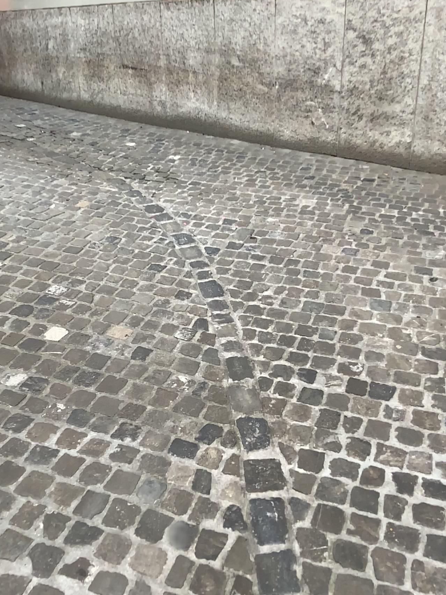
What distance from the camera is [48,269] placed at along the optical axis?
303 centimetres

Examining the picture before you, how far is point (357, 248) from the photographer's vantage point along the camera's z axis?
10.6ft

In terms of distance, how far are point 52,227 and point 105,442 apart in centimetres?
193

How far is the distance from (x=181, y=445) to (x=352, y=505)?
0.60 metres

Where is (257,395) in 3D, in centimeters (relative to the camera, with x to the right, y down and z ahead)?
(13, 38, 216)

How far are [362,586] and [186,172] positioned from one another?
11.6 feet

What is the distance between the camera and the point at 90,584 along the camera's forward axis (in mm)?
1506

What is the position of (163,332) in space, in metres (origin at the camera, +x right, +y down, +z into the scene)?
(-0.27, 0.16, 2.54)

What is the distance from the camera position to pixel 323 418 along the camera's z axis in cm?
204

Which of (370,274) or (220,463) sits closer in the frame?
(220,463)

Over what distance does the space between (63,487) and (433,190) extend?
134 inches

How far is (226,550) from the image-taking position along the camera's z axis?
1589mm

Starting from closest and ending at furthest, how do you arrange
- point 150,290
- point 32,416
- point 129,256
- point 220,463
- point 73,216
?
point 220,463 → point 32,416 → point 150,290 → point 129,256 → point 73,216

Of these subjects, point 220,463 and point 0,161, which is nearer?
point 220,463

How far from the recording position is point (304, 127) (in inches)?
191

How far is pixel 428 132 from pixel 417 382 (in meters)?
2.77

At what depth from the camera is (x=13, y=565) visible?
156 centimetres

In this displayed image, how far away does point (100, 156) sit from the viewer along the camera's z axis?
15.8 ft

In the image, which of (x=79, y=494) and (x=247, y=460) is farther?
(x=247, y=460)

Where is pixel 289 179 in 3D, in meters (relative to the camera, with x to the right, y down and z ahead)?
(0.52, -0.92, 4.31)

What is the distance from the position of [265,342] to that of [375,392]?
534 mm

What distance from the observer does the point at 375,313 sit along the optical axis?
2.60 metres

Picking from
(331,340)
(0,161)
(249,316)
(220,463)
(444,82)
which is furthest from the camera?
(0,161)
